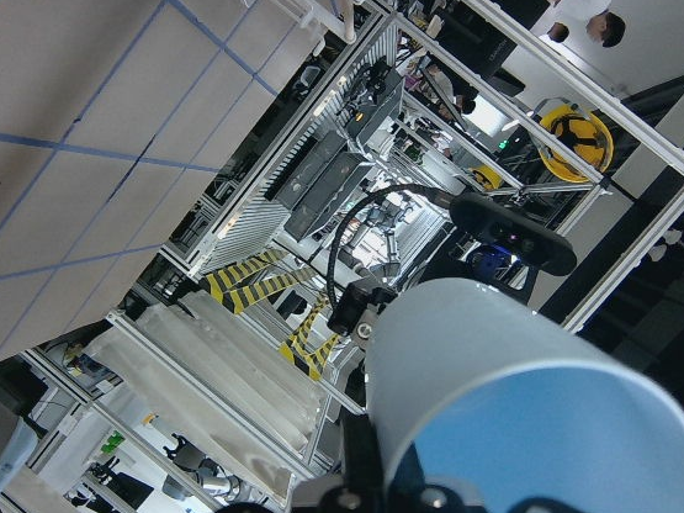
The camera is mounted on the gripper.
What's the depth to pixel x=523, y=361?
Depth: 5.0 inches.
What's the depth to pixel x=154, y=104?
Depth: 34.7 inches.
What's the depth to pixel x=652, y=453?
Depth: 5.5 inches.
What's the depth to pixel x=678, y=477?
Depth: 5.2 inches.
What's the depth to pixel x=154, y=121?
Depth: 36.4 inches.
